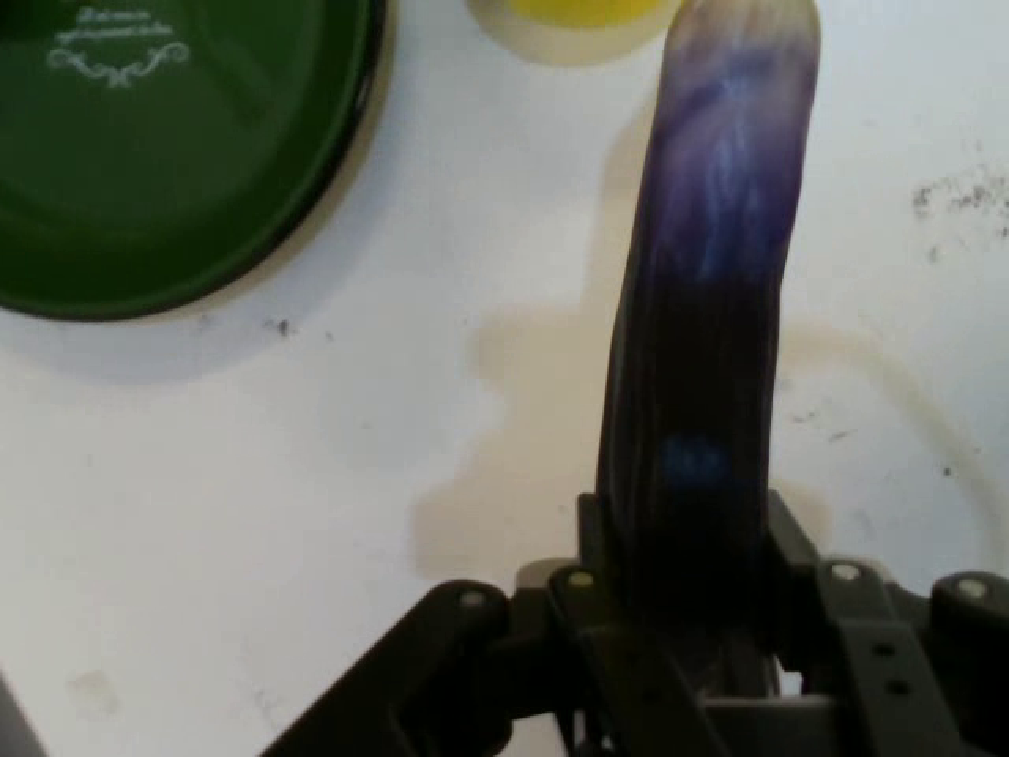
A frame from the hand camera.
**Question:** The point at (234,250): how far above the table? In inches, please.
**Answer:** approx. 1.2 inches

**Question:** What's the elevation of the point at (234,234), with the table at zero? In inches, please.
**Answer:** approx. 0.9 inches

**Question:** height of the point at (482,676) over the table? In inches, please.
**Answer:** approx. 8.5 inches

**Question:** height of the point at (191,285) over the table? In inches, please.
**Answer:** approx. 1.2 inches

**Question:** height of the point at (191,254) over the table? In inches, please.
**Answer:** approx. 0.8 inches

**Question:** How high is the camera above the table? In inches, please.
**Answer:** approx. 13.0 inches

